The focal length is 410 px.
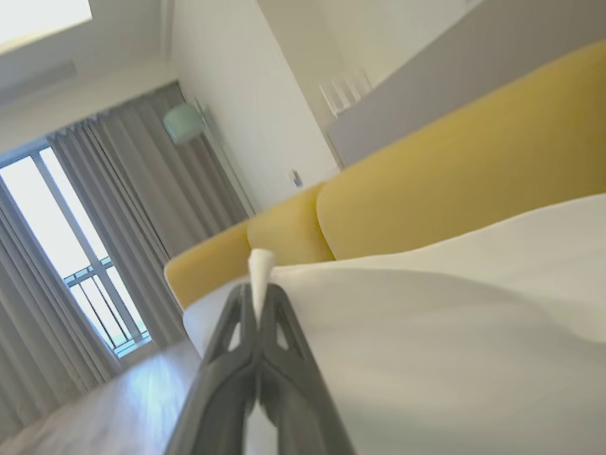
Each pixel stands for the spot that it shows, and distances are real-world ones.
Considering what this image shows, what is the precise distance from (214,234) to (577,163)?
320.2cm

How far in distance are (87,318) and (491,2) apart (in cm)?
338.9

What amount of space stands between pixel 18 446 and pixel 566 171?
3.368 m

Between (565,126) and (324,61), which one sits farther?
(324,61)

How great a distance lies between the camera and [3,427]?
2887mm

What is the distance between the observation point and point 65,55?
2931 mm

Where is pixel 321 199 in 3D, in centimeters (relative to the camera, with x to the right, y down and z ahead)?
(6.6, -10.7, 162.7)

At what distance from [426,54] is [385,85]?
0.221m

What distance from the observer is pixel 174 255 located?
3512 mm

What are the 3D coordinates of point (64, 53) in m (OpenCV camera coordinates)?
(-1.747, -1.284, 2.914)

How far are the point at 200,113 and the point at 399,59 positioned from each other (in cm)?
185.8

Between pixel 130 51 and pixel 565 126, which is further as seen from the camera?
pixel 130 51

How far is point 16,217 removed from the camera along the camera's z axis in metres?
3.127

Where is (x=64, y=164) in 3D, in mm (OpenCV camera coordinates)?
(-2011, -538, 3303)

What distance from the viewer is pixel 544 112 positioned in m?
0.726

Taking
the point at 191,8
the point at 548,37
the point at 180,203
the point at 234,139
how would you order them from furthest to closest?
the point at 180,203 → the point at 234,139 → the point at 191,8 → the point at 548,37

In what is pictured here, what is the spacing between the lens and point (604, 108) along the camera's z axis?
26.26 inches

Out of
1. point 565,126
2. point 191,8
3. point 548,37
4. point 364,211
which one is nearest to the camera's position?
point 565,126

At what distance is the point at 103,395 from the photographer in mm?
2800

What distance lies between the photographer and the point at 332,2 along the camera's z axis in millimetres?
1947

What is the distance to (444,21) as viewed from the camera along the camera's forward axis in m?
1.513

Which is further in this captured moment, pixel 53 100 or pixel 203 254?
pixel 53 100

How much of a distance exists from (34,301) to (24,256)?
37.7cm
